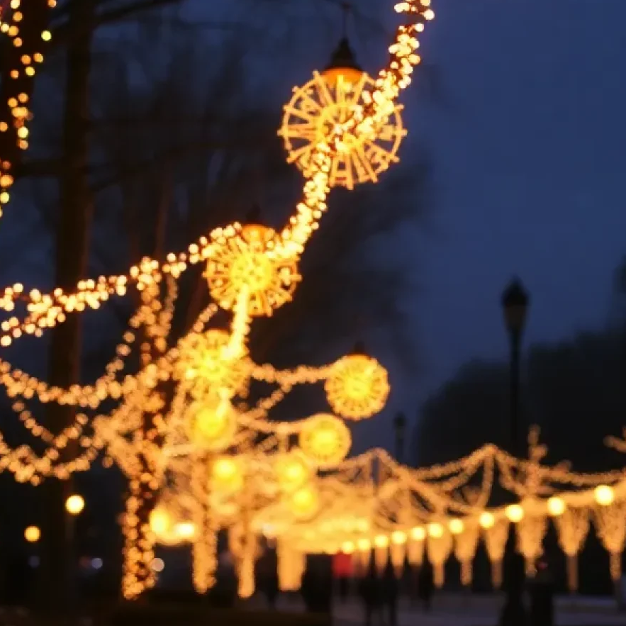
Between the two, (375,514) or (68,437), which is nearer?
(68,437)

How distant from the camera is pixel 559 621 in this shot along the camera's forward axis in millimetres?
40538

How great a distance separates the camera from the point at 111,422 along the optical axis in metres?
27.2

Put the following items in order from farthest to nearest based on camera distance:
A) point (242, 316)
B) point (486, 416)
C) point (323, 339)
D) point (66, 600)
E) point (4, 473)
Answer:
point (486, 416) > point (4, 473) > point (323, 339) > point (66, 600) > point (242, 316)

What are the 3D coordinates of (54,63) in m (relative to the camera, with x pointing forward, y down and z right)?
(18.44, -2.93, -3.03)

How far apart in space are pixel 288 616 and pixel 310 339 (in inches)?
1077

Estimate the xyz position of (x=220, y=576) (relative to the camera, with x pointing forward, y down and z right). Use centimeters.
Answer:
(5328, 898, -314)

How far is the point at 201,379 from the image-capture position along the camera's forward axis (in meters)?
19.2

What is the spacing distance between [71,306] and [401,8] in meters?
6.07

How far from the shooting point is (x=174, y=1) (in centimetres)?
1444

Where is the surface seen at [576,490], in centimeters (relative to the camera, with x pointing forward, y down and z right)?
(6073, 698, 1035)

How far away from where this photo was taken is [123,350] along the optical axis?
77.9 feet

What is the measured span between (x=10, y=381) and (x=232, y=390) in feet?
10.7

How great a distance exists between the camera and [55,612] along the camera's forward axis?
18500 mm

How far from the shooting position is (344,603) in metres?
64.2

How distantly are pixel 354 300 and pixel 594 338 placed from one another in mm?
40895

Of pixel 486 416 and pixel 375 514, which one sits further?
pixel 486 416

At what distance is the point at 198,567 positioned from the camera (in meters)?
32.9

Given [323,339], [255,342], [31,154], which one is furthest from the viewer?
[323,339]

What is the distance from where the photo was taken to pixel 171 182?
2395 cm

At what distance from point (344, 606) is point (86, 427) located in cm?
2890

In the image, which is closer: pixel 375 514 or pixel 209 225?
pixel 209 225

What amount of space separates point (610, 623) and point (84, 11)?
26561 mm
